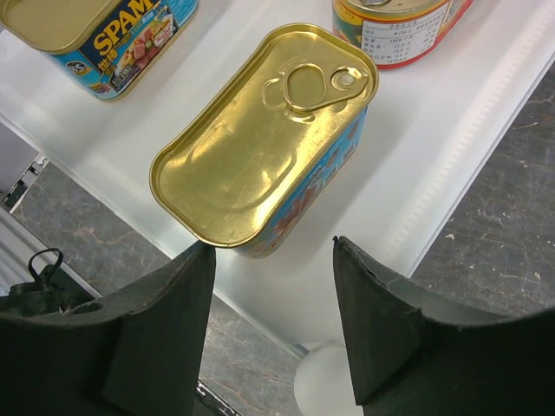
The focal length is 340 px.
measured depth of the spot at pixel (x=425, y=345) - 58 millimetres
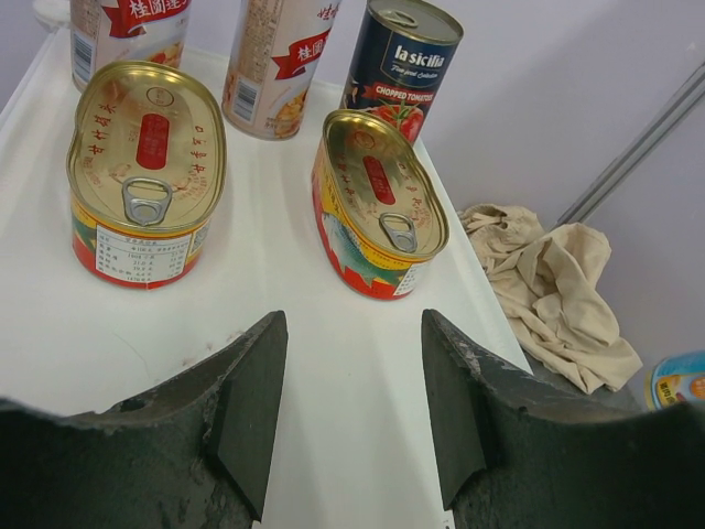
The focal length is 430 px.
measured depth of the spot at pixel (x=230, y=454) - 82 millimetres
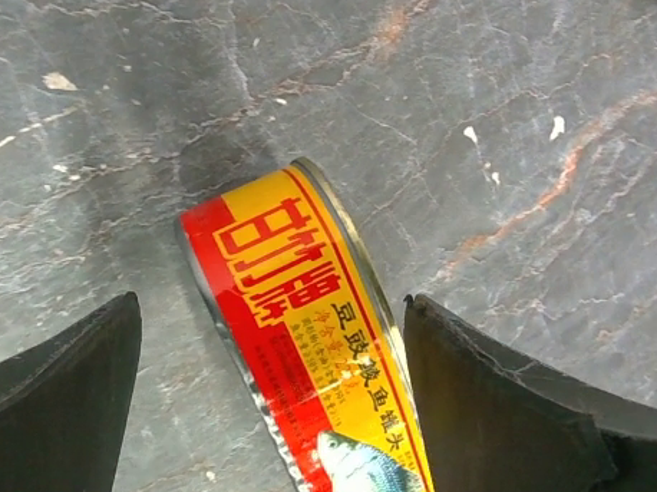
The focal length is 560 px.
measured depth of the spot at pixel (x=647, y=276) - 312 millimetres
